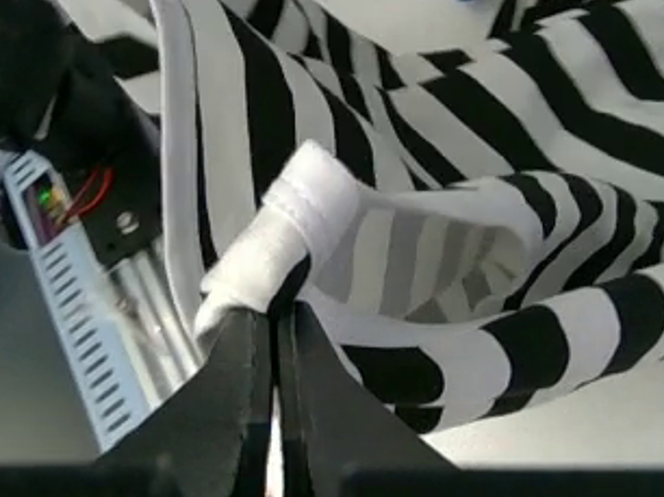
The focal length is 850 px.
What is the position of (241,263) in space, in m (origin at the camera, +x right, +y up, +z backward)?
(-0.015, -0.002, -0.138)

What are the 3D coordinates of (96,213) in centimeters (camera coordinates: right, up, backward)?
(-16.2, 2.4, -57.5)

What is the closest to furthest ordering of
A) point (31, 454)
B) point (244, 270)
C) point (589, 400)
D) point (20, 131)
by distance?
point (244, 270) → point (589, 400) → point (20, 131) → point (31, 454)

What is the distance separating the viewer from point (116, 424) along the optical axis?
0.521 meters

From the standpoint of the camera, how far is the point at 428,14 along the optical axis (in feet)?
1.703

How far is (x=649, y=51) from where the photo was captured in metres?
0.412

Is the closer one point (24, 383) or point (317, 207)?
point (317, 207)

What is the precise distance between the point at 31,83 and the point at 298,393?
17.30 inches

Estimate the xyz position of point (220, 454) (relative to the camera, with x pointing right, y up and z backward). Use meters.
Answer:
(-0.010, -0.019, -0.080)

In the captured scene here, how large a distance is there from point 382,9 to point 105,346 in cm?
27.9

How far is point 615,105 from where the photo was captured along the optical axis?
41.5 centimetres

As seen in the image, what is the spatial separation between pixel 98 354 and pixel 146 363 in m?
0.039

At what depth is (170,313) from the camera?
0.532m

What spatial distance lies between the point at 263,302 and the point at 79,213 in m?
0.478

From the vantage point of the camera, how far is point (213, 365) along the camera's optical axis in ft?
0.355

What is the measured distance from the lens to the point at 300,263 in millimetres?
140

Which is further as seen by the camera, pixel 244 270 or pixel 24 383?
pixel 24 383

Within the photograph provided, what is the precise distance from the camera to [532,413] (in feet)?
1.385

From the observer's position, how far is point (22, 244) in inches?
23.86

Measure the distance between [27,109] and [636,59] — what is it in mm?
335

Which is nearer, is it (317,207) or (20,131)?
(317,207)

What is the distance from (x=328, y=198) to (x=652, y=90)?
321 mm

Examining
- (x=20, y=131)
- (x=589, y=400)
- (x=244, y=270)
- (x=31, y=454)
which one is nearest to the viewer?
(x=244, y=270)
